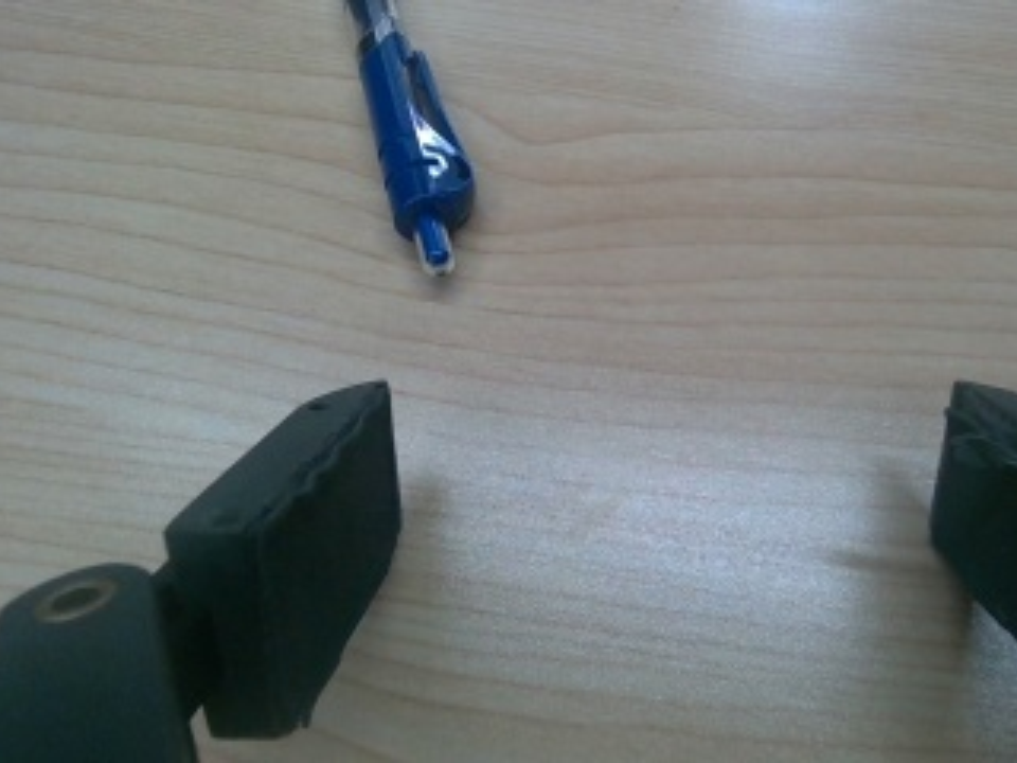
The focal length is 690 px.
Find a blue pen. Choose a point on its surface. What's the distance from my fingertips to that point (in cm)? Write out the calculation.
Where the fingertips would meet: at (660, 421), depth: about 11.2 cm
Blue pen: at (427, 166), depth: about 12.7 cm
Forward = object depth - fingertip depth = 12.7 - 11.2 = 1.5 cm
Right of the fingertips: about -4.2 cm
Down from the fingertips: about -4.6 cm
Total distance = sqrt(forward^2 + right^2 + down^2) = sqrt(1.5^2 + (-4.2)^2 + (-4.6)^2) = 6.4 cm
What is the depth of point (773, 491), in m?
0.107
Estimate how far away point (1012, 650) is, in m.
0.096
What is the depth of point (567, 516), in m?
0.105
